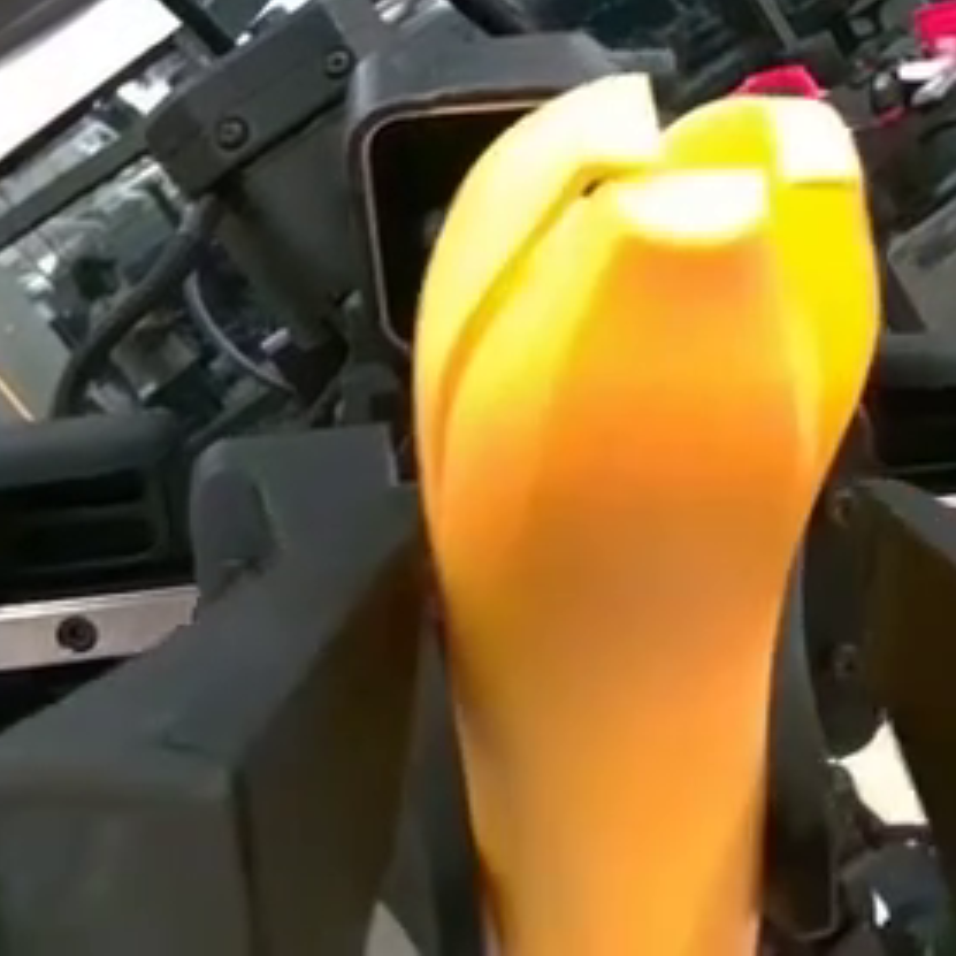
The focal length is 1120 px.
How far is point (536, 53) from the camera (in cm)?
18.4
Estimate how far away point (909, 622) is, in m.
0.091
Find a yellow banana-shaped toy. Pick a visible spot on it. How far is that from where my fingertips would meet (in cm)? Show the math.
Where the fingertips would meet: at (659, 525), depth ~ 10.9 cm
Yellow banana-shaped toy: at (647, 333), depth ~ 8.3 cm
Forward = object depth - fingertip depth = 8.3 - 10.9 = -2.6 cm
Right of the fingertips ~ -0.3 cm
Down from the fingertips ~ -1.9 cm
Distance = sqrt(forward**2 + right**2 + down**2) = sqrt((-2.6)**2 + (-0.3)**2 + (-1.9)**2) = 3.2 cm
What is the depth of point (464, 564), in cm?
8.9
